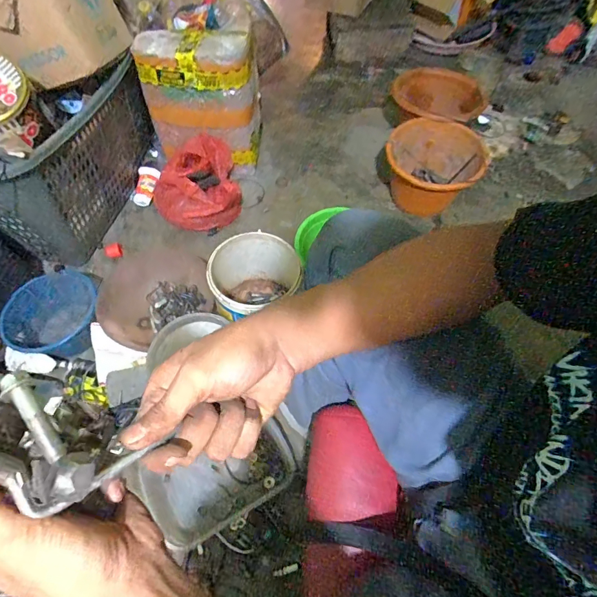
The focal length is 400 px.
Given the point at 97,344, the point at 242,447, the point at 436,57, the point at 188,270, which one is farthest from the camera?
the point at 436,57

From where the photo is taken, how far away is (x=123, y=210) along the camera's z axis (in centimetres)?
105.2

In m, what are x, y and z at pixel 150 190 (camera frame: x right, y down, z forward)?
(-0.397, -0.289, 1.058)

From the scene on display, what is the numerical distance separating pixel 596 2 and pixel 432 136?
1131mm

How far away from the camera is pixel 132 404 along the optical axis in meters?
0.786

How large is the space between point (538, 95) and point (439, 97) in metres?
0.365

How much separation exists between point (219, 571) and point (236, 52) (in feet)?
3.209

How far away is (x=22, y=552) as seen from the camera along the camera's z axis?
195mm

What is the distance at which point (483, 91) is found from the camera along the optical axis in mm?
1377

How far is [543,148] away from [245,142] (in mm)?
922

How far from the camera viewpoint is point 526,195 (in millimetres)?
1117

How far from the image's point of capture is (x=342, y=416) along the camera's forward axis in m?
0.590

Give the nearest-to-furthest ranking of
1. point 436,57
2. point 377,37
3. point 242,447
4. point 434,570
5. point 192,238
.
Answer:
point 242,447
point 434,570
point 192,238
point 377,37
point 436,57

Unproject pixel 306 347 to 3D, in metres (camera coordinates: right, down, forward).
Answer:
(0.006, 0.038, 0.306)

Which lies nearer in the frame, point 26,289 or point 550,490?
point 550,490

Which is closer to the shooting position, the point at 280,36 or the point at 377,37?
the point at 280,36

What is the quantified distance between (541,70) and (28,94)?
5.336 feet

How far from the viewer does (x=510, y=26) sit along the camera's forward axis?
1.569 metres

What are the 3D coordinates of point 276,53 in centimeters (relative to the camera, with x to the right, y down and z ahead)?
(-6.6, -71.9, 116.4)

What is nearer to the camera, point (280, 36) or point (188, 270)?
point (188, 270)

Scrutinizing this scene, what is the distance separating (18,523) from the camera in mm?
199

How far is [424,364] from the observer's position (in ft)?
1.471

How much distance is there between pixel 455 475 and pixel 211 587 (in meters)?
0.458
